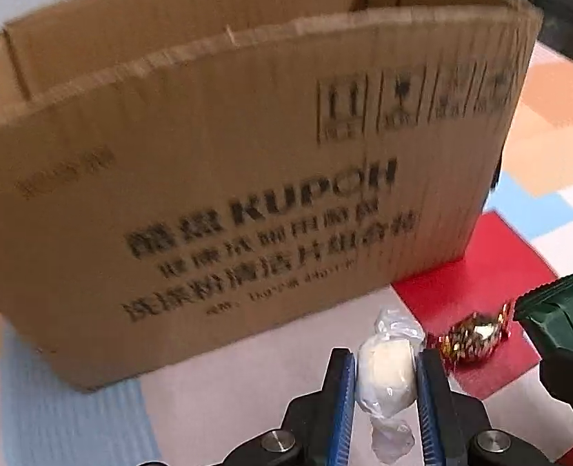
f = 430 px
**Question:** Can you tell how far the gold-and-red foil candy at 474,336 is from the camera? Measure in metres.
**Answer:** The distance from the camera to the gold-and-red foil candy at 474,336 is 0.183 metres.

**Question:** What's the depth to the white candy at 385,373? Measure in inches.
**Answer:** The white candy at 385,373 appears at a camera distance of 4.4 inches.

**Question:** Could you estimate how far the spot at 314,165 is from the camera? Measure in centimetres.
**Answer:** The spot at 314,165 has a depth from the camera of 14.4 centimetres.

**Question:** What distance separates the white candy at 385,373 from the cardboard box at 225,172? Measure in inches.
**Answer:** The Euclidean distance from the white candy at 385,373 to the cardboard box at 225,172 measures 3.1 inches.

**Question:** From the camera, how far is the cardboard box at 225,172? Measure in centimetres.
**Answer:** The cardboard box at 225,172 appears at a camera distance of 13.4 centimetres.

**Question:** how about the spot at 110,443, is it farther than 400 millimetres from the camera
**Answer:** Nope

